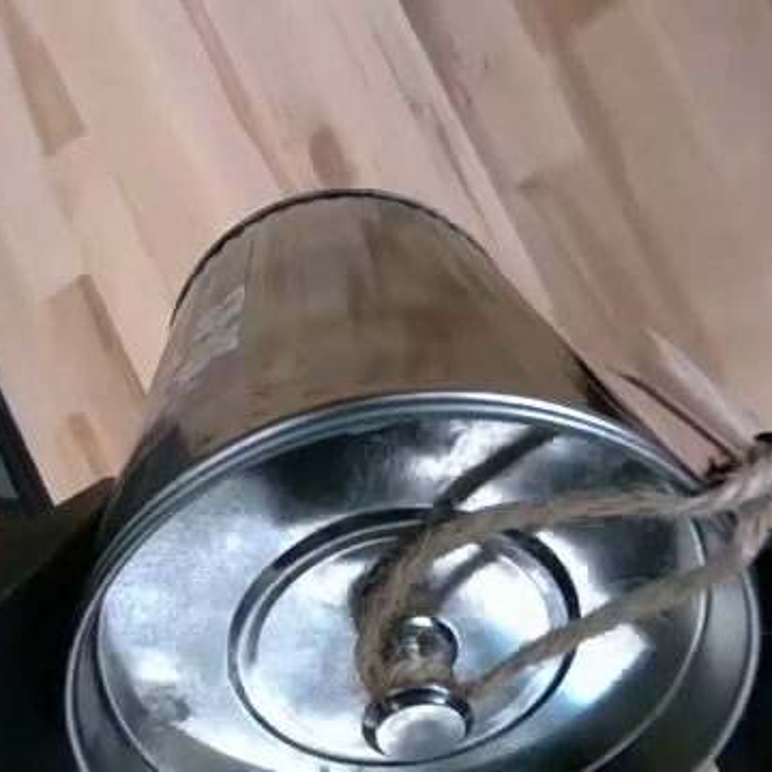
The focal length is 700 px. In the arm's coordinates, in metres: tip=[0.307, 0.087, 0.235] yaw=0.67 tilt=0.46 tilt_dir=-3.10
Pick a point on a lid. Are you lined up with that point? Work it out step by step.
Lid: pixel (410, 625)
Going straight down, the gripper lands at: (391, 506)
Gap right in the image: about 0.013 m
Gap up in the image: about -0.003 m
Image right, in the arm's axes = (cos(yaw), sin(yaw)) = (cos(0.67), sin(0.67)) = (0.784, 0.621)
Image up, in the arm's axes = (-sin(yaw), cos(yaw)) = (-0.621, 0.784)
Move = gap right * image right + gap up * image up = 0.013 * (0.784, 0.621) + (-0.003) * (-0.621, 0.784) = (0.012, 0.006) m
Target = tip + move = (0.307, 0.087) + (0.012, 0.006) = (0.319, 0.093) m
Length of the move = sqrt(0.012^2 + 0.006^2) = 0.013 m
Lined up (within 0.02 m)? 0.013 < 0.02, so yes
